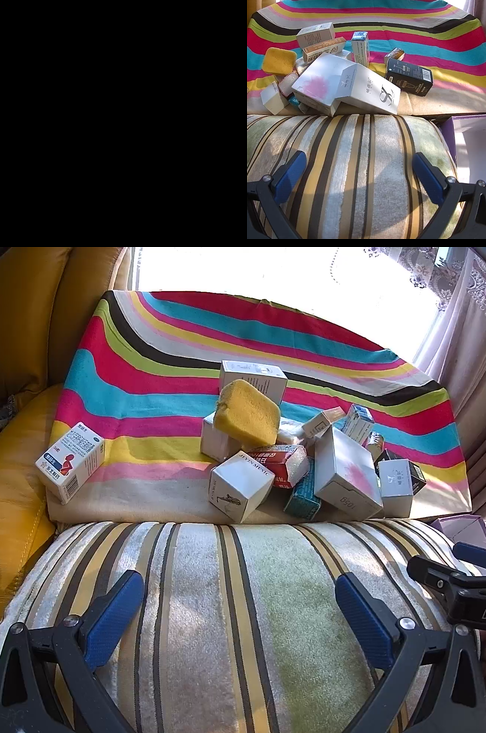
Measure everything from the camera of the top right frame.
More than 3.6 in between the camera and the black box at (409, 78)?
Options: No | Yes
Yes
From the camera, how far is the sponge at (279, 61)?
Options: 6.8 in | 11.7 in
6.8 in
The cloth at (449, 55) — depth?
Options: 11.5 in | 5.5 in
11.5 in
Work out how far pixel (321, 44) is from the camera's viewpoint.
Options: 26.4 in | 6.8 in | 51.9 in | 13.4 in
6.8 in
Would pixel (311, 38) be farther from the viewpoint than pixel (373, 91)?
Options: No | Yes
Yes
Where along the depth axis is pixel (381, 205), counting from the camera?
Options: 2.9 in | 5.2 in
2.9 in
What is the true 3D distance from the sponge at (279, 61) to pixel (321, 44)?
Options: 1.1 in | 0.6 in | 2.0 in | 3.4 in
3.4 in
